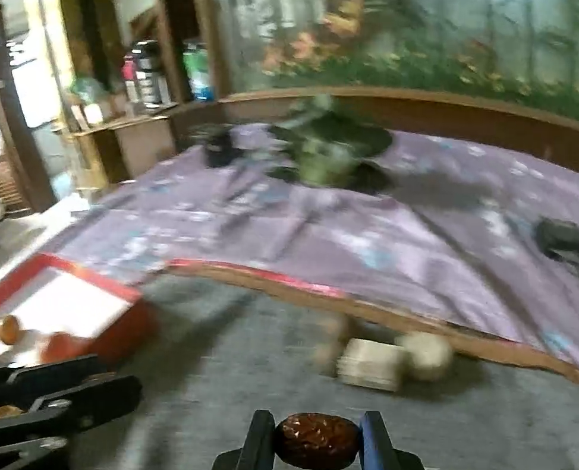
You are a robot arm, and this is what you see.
Tell me how far into the scene the spot at <192, 61> sits, measured from the camera.
Answer:
57.8 in
At what distance from the camera does the spot at <282, 84> appear?
Answer:
56.2 in
Report the depth value at the spot at <342, 238>.
Answer:
13.7 in
For the spot at <358, 75> and the spot at <497, 171>, whose distance to the camera is larger?
Answer:
the spot at <358, 75>
What distance separates the spot at <428, 48> from the camera?
Answer:
44.6 in
What's the range from the camera to the spot at <495, 313>?
Answer:
9.0 in
